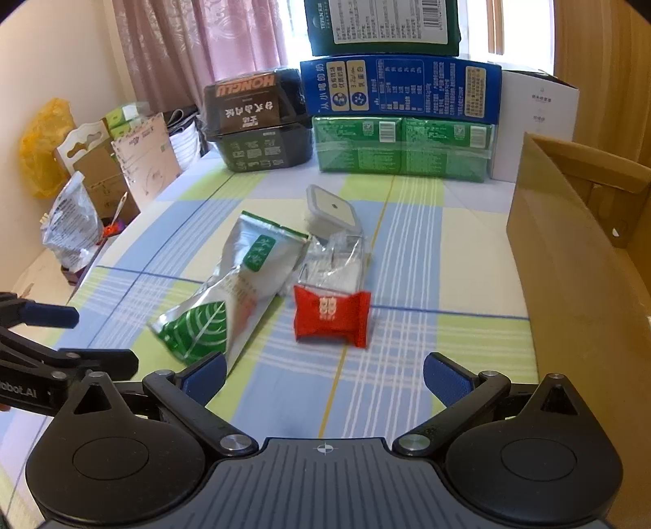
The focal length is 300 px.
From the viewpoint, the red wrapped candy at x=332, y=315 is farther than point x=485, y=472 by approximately 19 cm.
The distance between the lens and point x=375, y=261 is 31 cm.
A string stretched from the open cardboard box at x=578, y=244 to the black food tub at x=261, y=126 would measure 44 cm.
